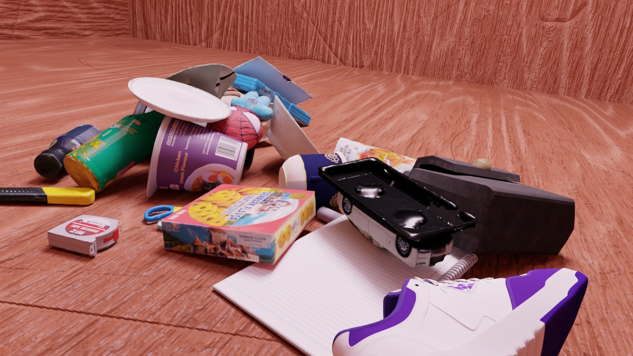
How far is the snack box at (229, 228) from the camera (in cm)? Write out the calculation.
Edges: (164, 218), (303, 229)
True size parallel to the image plane ≈ 17.5 cm
Size in pixels = √((303 - 164)² + (229 - 218)²) = 139 px
Focal length ≈ 450 px
Depth = focal length · true size / size in pixels = 450 · 17.5 / 139 = 56.7 cm
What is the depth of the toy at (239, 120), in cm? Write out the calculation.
Edges: (255, 91), (231, 137)
True size parallel to the image plane ≈ 8.8 cm
Size in pixels = √((255 - 231)² + (137 - 91)²) = 52 px
Depth = focal length · true size / size in pixels = 450 · 8.8 / 52 = 76.2 cm
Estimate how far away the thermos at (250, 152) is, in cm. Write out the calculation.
Edges: (133, 112), (253, 157)
True size parallel to the image plane ≈ 23.4 cm
Size in pixels = √((253 - 133)² + (157 - 112)²) = 128 px
Depth = focal length · true size / size in pixels = 450 · 23.4 / 128 = 82.3 cm
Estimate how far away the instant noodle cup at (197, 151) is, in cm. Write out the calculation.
Edges: (151, 155), (246, 155)
True size parallel to the image plane ≈ 14.4 cm
Size in pixels = 246 - 151 = 95 px
Depth = focal length · true size / size in pixels = 450 · 14.4 / 95 = 68.2 cm
